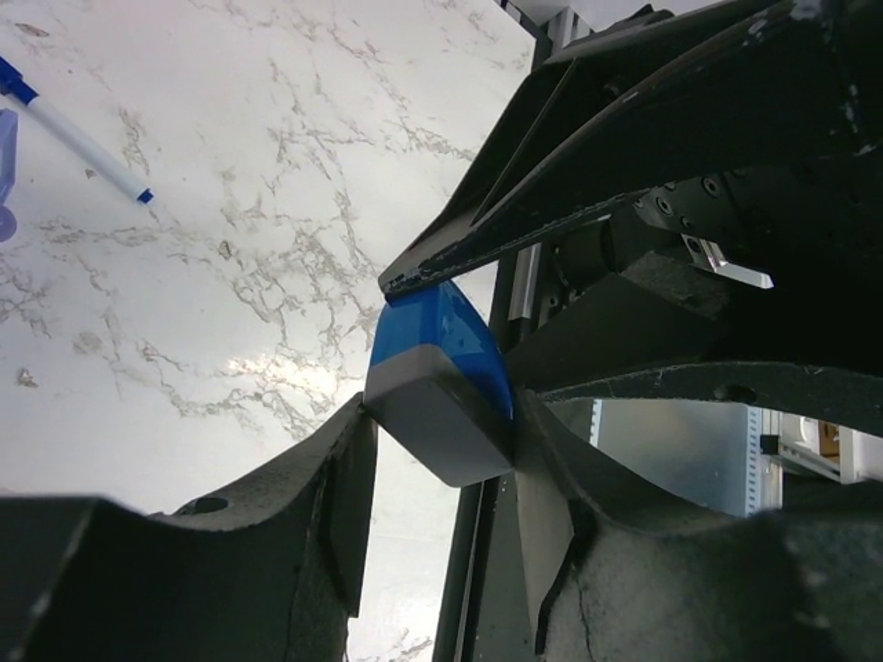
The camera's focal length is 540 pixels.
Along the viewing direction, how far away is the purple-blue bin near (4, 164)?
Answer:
Somewhere near 26.6 cm.
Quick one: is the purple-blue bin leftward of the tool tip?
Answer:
Yes.
